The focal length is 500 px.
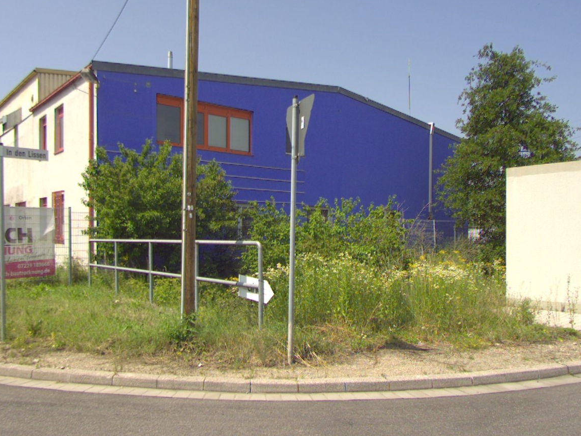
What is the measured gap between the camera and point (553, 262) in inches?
418

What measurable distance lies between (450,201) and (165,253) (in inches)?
609

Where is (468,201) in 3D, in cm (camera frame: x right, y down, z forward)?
(782, -69, 2307)

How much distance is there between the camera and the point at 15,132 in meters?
22.9

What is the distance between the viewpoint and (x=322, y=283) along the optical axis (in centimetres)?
831

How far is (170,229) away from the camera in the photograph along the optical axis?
14096 millimetres

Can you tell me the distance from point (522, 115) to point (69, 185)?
62.9 ft

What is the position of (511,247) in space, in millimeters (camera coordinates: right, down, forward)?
(4688, 621, 11216)

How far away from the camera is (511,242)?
11190 millimetres

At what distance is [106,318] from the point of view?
291 inches

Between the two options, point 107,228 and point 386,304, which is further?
point 107,228

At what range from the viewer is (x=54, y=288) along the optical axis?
38.8ft

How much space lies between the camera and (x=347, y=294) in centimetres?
754

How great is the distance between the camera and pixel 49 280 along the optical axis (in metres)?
12.5

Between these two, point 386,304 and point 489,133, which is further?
point 489,133

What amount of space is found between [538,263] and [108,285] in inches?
373

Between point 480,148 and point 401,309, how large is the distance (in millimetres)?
17310

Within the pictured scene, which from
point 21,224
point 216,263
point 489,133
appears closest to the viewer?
point 21,224

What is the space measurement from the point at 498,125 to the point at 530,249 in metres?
12.3

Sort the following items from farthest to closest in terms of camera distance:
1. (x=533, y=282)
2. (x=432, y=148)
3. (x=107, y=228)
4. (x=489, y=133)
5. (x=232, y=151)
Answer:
(x=432, y=148), (x=489, y=133), (x=232, y=151), (x=107, y=228), (x=533, y=282)

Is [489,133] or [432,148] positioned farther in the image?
[432,148]

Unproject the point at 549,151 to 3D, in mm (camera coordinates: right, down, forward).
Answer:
(11008, -2731, 22765)

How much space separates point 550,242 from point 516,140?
517 inches
